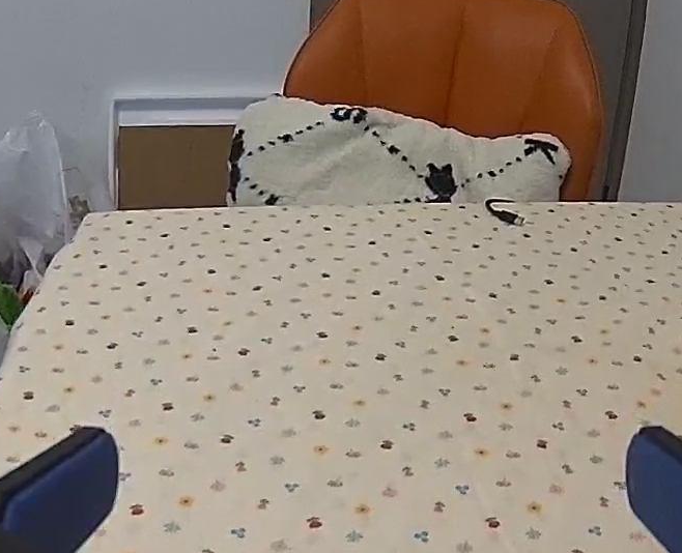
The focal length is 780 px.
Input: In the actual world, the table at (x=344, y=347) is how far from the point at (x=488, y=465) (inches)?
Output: 5.6 inches
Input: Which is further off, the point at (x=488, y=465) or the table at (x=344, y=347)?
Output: The table at (x=344, y=347)
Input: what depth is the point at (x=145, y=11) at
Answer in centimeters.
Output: 178.8 centimeters
